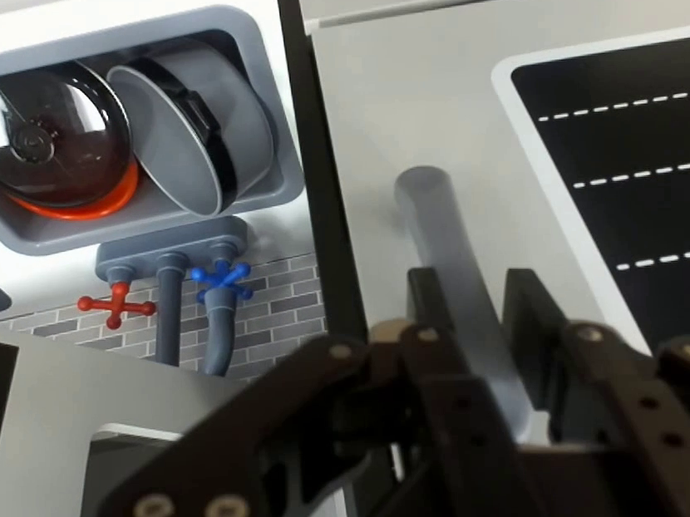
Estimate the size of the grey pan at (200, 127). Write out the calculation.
Real size ≈ 10.9 cm
Edge pixels: (170, 53), (228, 205)
Size in the image = √((228 − 170)² + (205 − 53)²) = 163 px
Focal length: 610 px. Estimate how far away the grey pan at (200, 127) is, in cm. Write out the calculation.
Depth = focal length × real size ÷ size in the image = 610 × 10.9 ÷ 163 = 40.8 cm
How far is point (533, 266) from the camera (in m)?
0.22
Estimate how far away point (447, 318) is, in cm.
13.7
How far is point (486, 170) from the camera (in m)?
0.25
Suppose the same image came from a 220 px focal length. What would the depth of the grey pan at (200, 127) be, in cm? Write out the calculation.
Depth = focal length × real size ÷ size in the image = 220 × 10.9 ÷ 163 = 14.7 cm
